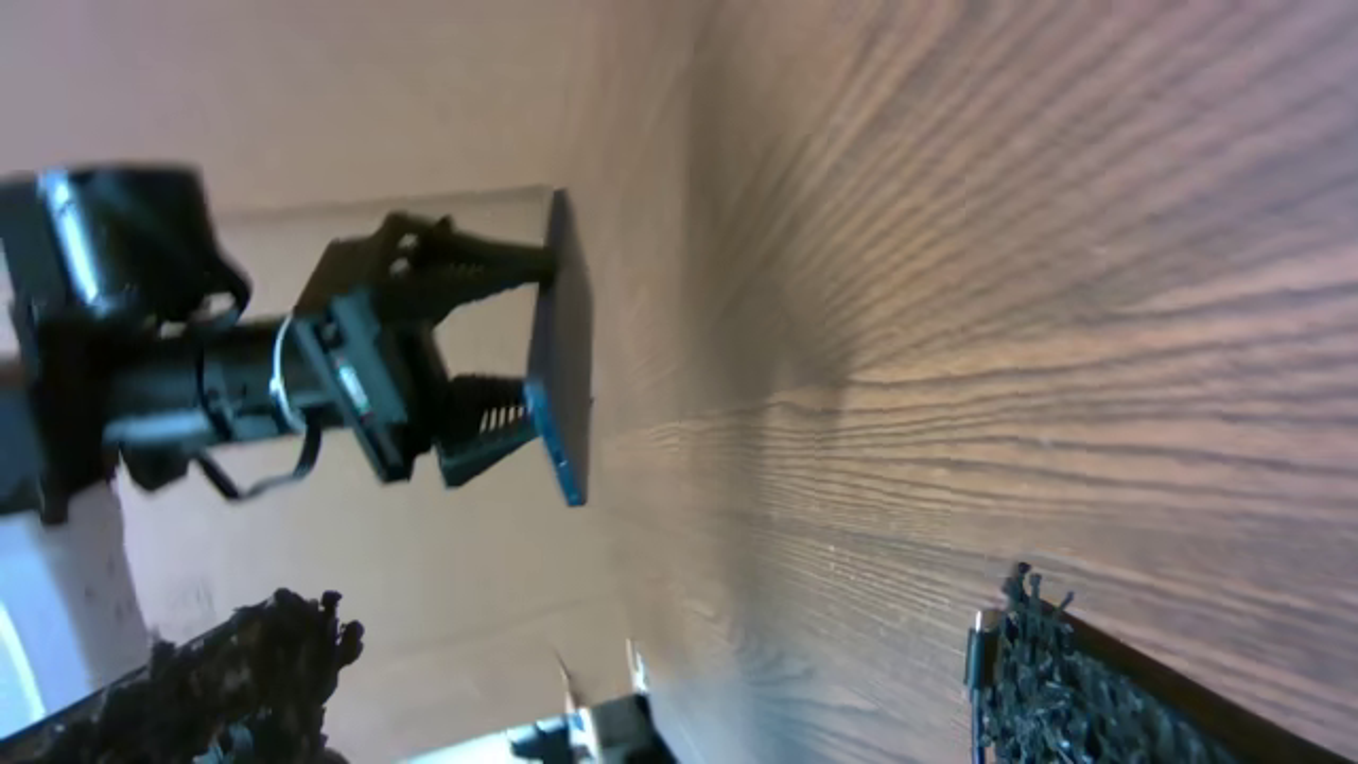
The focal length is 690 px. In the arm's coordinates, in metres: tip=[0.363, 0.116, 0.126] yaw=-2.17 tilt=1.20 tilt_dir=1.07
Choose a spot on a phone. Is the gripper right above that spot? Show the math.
Phone: at (556, 349)
Spot straight below the gripper: (1326, 428)
Offset right in the image ≈ -0.187 m
Offset up in the image ≈ -0.050 m, ignoring height (the point only appears above the landing spot because of the viewpoint)
Image right, in the arm's axes = (cos(yaw), sin(yaw)) = (cos(-2.17), sin(-2.17)) = (-0.564, -0.826)
Image up, in the arm's axes = (-sin(yaw), cos(yaw)) = (0.826, -0.564)
Move = offset right * image right + offset up * image up = -0.187 * (-0.564, -0.826) + (-0.050) * (0.826, -0.564) = (0.064, 0.183) m
Goal = tip + move = (0.363, 0.116) + (0.064, 0.183) = (0.427, 0.299) m
Length of the move = sqrt(0.064^2 + 0.183^2) = 0.194 m
Lined up (within 0.02 m)? 0.194 >= 0.02, so no
